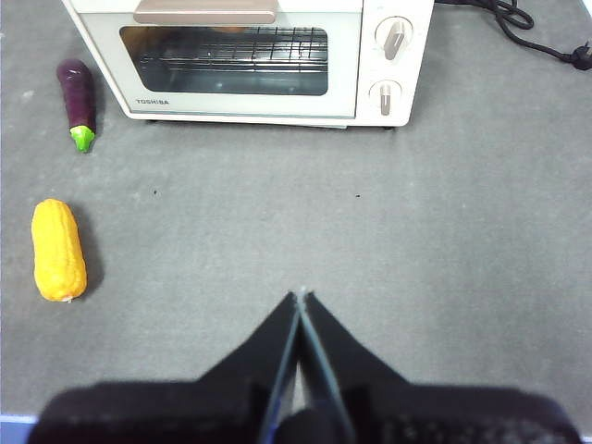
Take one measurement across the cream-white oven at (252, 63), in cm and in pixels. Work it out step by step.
True size: about 35.9 cm
Edges: (97, 63), (420, 63)
Size in pixels = 420 - 97 = 323 px
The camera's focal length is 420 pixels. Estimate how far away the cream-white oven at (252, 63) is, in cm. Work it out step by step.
Distance from the camera = focal length * true size / size in pixels = 420 * 35.9 / 323 = 46.7 cm
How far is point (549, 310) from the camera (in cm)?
41.9
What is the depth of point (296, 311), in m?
0.112
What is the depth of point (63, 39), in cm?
68.2
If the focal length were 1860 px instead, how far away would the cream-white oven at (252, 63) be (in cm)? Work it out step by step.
Distance from the camera = focal length * true size / size in pixels = 1860 * 35.9 / 323 = 206.7 cm
